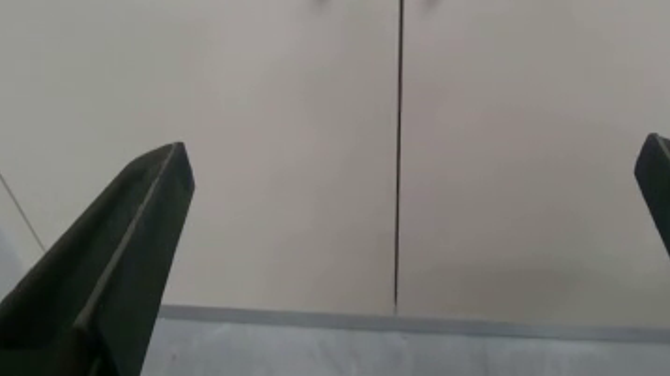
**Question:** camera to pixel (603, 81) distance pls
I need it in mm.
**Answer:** 453 mm.

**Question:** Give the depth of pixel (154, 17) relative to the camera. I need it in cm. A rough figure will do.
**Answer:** 45 cm.

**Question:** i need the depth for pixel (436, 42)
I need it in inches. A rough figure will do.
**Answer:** 17 in.

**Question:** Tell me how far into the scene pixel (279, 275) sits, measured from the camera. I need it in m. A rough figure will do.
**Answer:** 0.65 m.

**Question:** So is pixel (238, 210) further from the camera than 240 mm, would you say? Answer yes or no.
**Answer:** Yes.

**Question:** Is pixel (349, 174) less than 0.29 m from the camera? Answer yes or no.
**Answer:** No.

